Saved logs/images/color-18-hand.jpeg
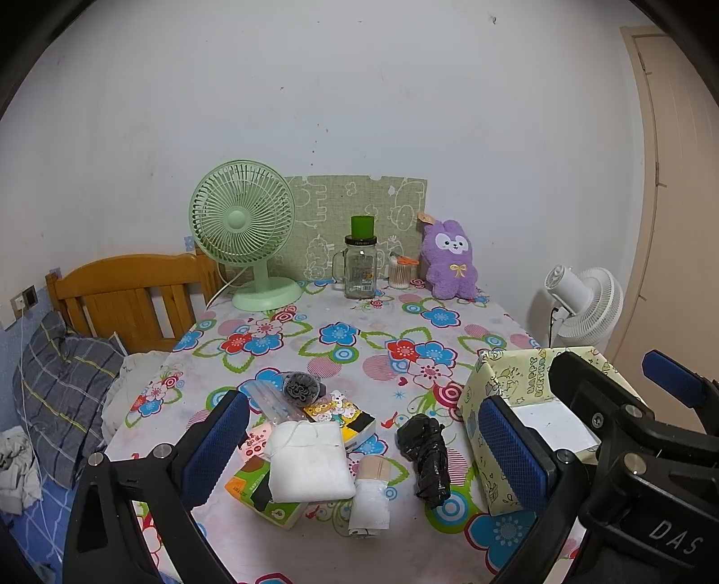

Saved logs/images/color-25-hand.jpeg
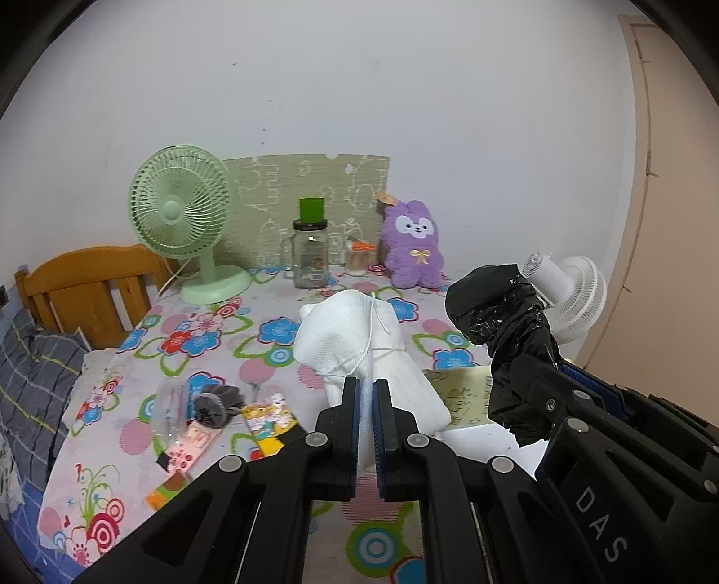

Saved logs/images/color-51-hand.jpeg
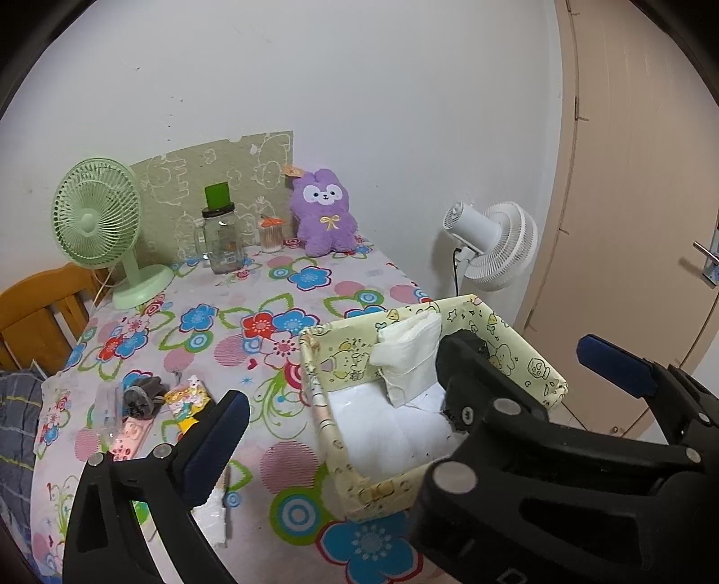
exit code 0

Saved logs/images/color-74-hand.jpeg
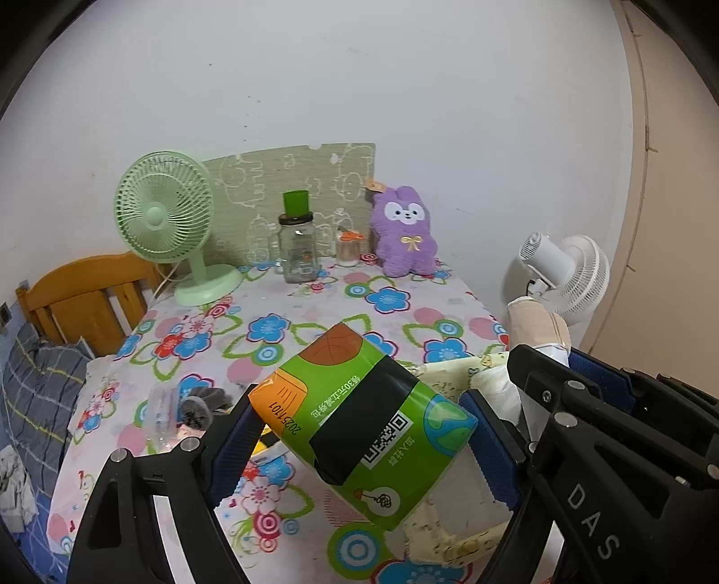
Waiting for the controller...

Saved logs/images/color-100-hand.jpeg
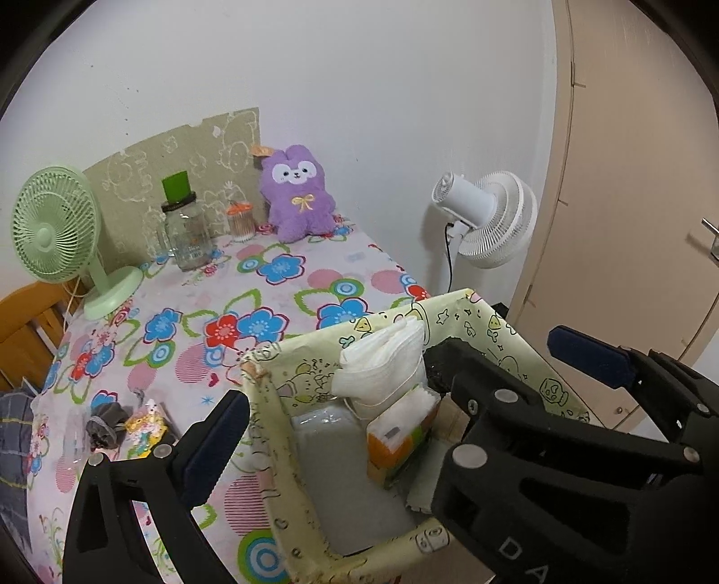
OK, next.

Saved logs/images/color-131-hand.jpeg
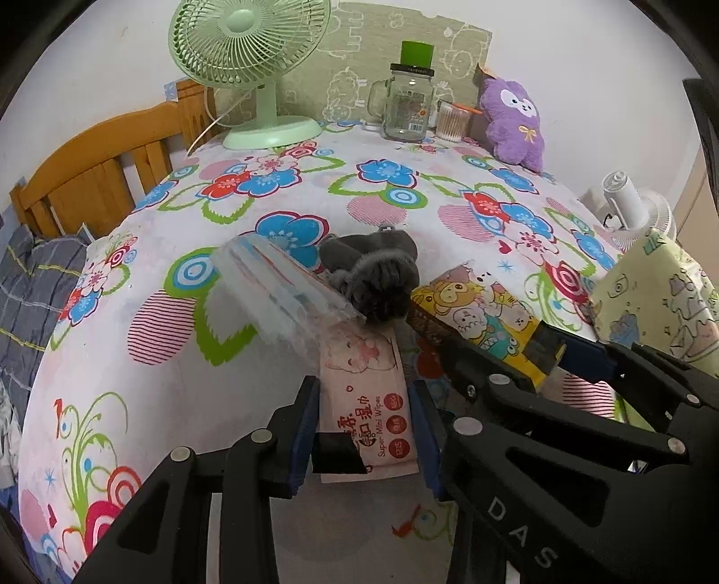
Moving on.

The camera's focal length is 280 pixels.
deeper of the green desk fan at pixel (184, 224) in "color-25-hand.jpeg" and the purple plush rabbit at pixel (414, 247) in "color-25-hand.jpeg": purple plush rabbit
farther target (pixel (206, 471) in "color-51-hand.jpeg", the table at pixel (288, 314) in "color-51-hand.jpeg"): table at pixel (288, 314) in "color-51-hand.jpeg"
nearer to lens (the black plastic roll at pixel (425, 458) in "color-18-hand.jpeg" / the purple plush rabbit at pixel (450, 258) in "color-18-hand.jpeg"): black plastic roll
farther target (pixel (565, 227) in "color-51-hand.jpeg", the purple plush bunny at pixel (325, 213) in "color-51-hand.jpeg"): pixel (565, 227) in "color-51-hand.jpeg"
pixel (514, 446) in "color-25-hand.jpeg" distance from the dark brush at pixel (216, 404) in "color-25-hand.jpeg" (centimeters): 33.7
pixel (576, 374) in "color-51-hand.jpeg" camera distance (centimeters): 96.1
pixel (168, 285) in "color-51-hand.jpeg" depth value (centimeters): 50.3
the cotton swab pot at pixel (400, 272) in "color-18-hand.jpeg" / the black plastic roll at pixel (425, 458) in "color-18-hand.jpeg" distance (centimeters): 51.8
